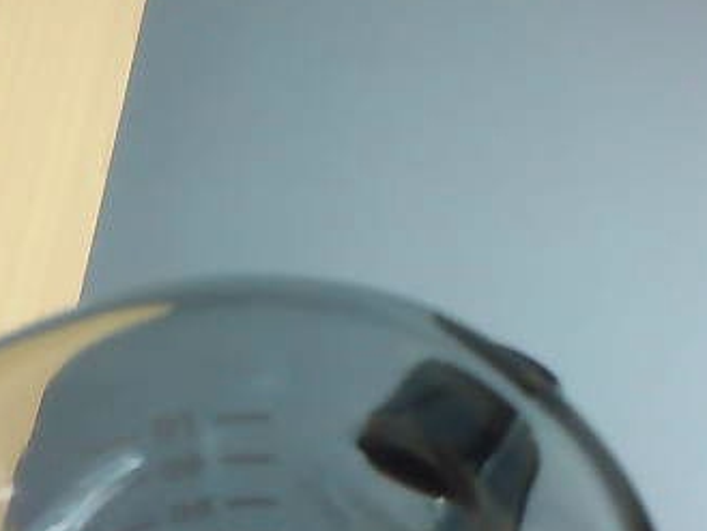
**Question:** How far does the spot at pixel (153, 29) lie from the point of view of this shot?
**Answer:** 2.03 m

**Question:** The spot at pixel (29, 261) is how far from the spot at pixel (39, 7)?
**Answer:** 0.15 m

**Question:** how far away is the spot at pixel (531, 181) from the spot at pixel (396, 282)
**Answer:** 0.30 m

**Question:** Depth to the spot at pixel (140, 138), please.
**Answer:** 1.93 m

